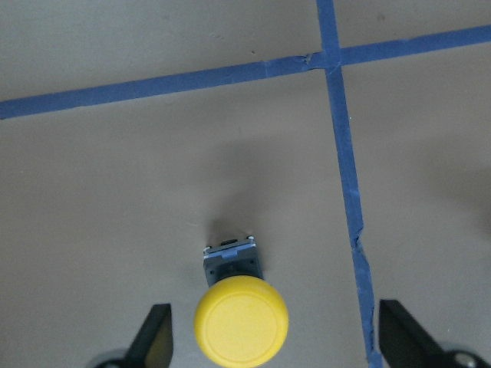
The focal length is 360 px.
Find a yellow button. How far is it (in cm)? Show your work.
Position in the image: (241, 318)
Opposite edges: (194, 322), (288, 322)
Size in pixels = 288 − 194 = 94 px
Real size ≈ 3.8 cm
Depth = focal length × real size / size in pixels = 360 × 3.8 / 94 = 14.6 cm
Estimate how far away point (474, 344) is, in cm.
23.0
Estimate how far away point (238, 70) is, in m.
0.207
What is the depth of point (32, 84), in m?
0.202
